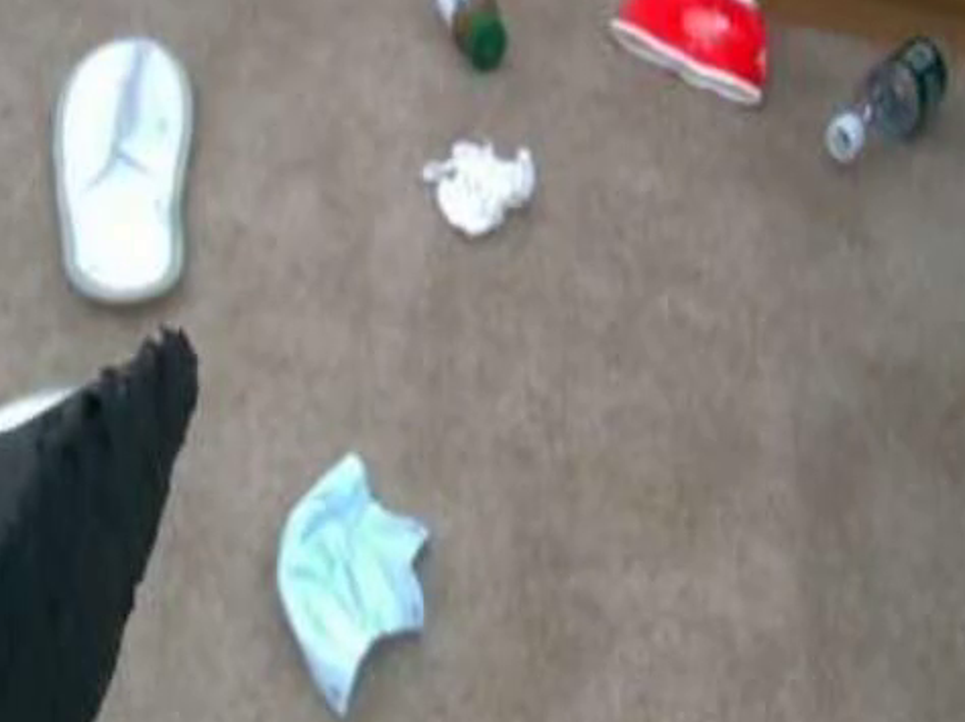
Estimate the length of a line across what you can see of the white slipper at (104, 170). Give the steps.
Physical size ≈ 9.9 cm
Edges: (55, 170), (186, 170)
Size in pixels = 186 - 55 = 131 px
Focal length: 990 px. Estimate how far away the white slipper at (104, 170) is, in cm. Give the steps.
Depth = focal length · physical size / size in pixels = 990 · 9.9 / 131 = 74.8 cm
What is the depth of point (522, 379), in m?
0.746
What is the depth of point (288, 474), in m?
0.667
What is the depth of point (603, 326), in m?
0.789
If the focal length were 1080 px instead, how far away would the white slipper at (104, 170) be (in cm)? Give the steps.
Depth = focal length · physical size / size in pixels = 1080 · 9.9 / 131 = 81.6 cm
